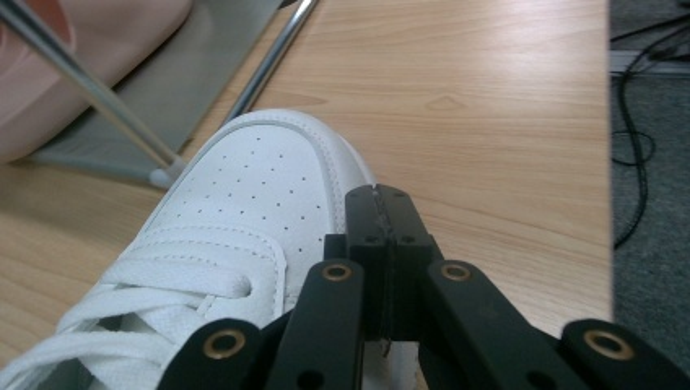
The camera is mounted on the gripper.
**how far away is the white shoe at (246,213) from the camera in this shot
Report lengths in cm.**
Roughly 13.5 cm.

**Okay, pixel (238,112) versus pixel (300,215): which one's closer to the camera?**
Pixel (300,215), it seems.

**Estimate how far from the lens pixel (585,54) is. Report lengths in cm.**
Roughly 19.4 cm from the viewpoint.

**Pixel (523,303) and pixel (394,111): which of them is farther from the lens?**
Pixel (394,111) is deeper.

**Tell me the distance from the viewpoint to pixel (458,121). Report lengths in cm.**
It's roughly 19.2 cm from the lens.

**Could you estimate how far pixel (33,254) is from the camera (cm)?**
Roughly 21.9 cm from the viewpoint.

**What is the true 3D distance from the white shoe at (246,213) to pixel (238,112) (cm)?**
Looks like 12.1 cm.

